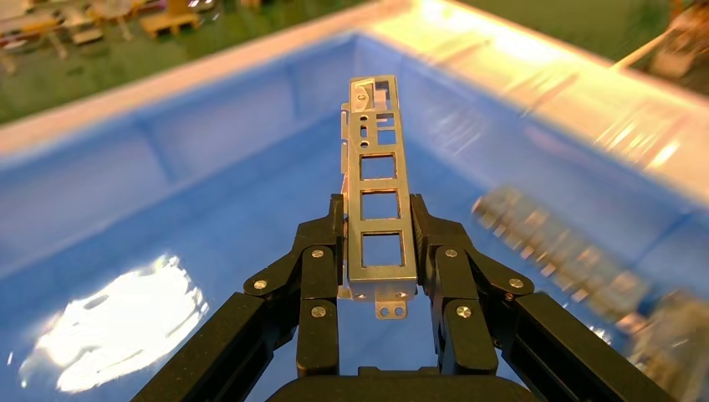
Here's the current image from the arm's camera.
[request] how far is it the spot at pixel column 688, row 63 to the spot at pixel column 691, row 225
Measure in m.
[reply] 1.267 m.
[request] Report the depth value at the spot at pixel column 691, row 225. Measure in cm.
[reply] 20.8 cm.
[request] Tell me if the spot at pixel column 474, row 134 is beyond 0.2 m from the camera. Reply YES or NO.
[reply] YES.
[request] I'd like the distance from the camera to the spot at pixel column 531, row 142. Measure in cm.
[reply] 26.7 cm.
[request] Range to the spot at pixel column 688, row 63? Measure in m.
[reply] 1.084 m.
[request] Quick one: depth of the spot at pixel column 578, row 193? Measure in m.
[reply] 0.252 m.
